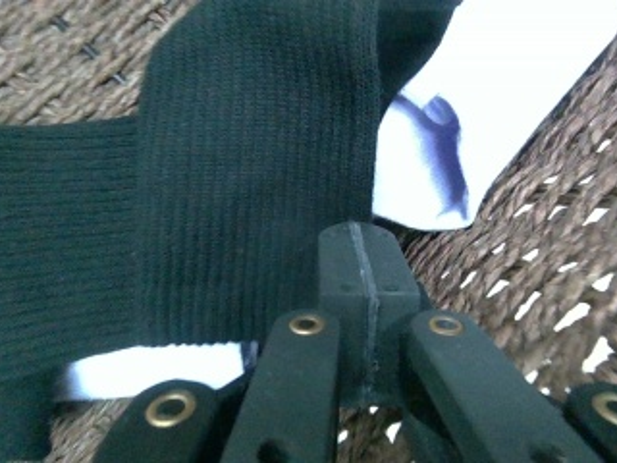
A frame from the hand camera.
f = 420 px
[request] Find the depth of the black ribbed sock at [241, 164].
Options: 120 millimeters | 211 millimeters
[reply] 120 millimeters
[request] what is distance of the point at [405, 124] to the camera
Options: 275 millimeters | 134 millimeters
[reply] 134 millimeters
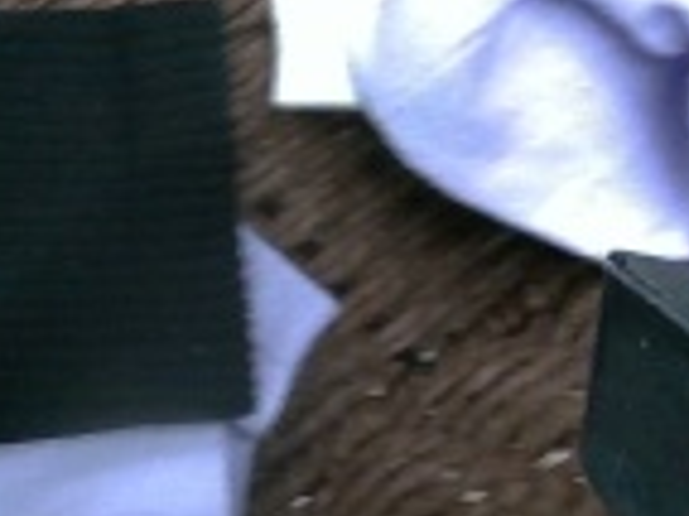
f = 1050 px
[request] Find the depth of the point at [214, 180].
Options: 1219 millimeters | 335 millimeters | 639 millimeters | 176 millimeters
[reply] 176 millimeters
[request] what is distance of the point at [98, 301] to the camera
Options: 87 millimeters | 45 millimeters | 169 millimeters | 23 millimeters
[reply] 169 millimeters
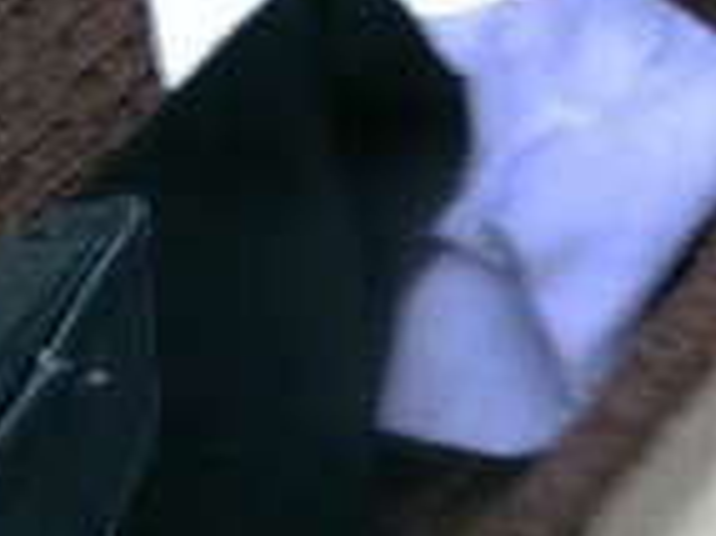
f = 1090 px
[request] Find the depth of the pale lavender cloth at [588, 182].
Options: 940 millimeters | 101 millimeters | 446 millimeters | 212 millimeters
[reply] 212 millimeters
[request] what is distance of the black sock at [297, 247] to the camera
Options: 181 millimeters | 86 millimeters
[reply] 181 millimeters
